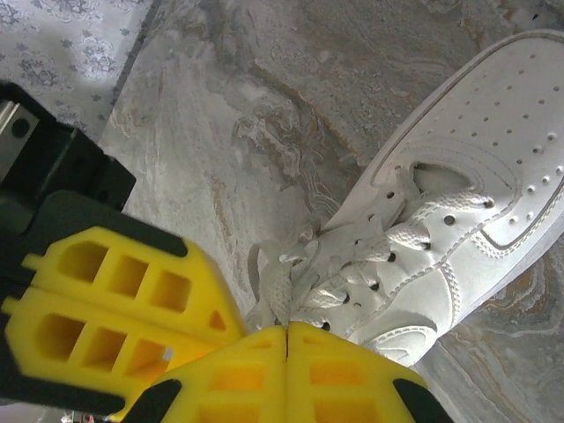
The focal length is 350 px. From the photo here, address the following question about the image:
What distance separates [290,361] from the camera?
0.232ft

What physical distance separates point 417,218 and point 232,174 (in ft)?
0.73

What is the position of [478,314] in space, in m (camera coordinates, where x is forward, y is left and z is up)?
(0.181, -0.103, -0.054)

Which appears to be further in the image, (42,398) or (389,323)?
(389,323)

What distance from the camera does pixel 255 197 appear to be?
11.97 inches

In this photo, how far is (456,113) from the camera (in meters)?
0.15

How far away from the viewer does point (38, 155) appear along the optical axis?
0.12 meters

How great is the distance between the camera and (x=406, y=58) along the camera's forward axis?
0.773 feet

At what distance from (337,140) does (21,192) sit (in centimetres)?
20.0

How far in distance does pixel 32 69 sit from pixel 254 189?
43.7cm

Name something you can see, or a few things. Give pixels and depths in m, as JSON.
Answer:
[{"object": "shoe", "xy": [467, 220], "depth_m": 0.130}]

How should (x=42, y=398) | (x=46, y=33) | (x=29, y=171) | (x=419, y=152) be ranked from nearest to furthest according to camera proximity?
(x=42, y=398) → (x=29, y=171) → (x=419, y=152) → (x=46, y=33)

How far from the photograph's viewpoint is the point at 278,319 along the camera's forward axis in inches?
5.01

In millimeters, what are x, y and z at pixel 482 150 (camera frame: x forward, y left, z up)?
(135, -79, 24)

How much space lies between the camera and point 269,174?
0.30 meters

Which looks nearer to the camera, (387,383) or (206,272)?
(387,383)

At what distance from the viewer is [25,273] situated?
3.39 inches

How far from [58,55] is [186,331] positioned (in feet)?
1.91
